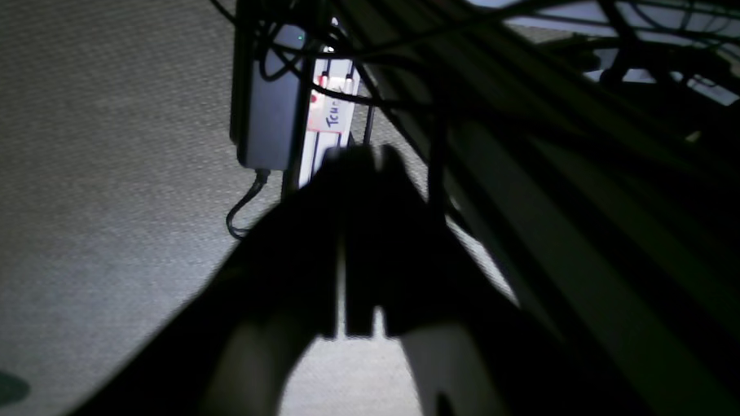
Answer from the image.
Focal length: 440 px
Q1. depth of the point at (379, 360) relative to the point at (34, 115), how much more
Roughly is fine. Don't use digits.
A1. forty-nine centimetres

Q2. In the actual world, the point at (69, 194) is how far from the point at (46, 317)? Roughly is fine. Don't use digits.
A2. twenty-eight centimetres

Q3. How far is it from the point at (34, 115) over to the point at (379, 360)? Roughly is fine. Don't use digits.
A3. eighty-two centimetres

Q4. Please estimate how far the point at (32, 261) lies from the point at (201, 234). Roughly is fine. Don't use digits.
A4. twenty-six centimetres

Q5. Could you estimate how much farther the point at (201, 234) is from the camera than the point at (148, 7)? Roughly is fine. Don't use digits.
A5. twenty centimetres

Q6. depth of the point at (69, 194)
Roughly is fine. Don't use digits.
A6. sixty-three centimetres

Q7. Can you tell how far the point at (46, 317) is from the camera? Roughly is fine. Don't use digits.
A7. seventy-five centimetres

